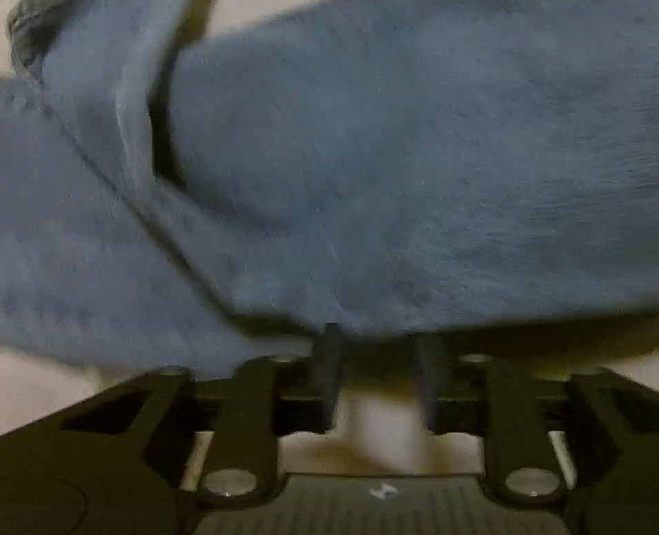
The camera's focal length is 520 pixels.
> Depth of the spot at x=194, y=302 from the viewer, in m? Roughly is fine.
It's about 0.22 m away.
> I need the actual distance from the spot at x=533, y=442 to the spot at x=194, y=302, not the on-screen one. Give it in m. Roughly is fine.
approx 0.17 m
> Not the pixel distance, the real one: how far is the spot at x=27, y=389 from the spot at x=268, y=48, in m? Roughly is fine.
About 0.21 m.
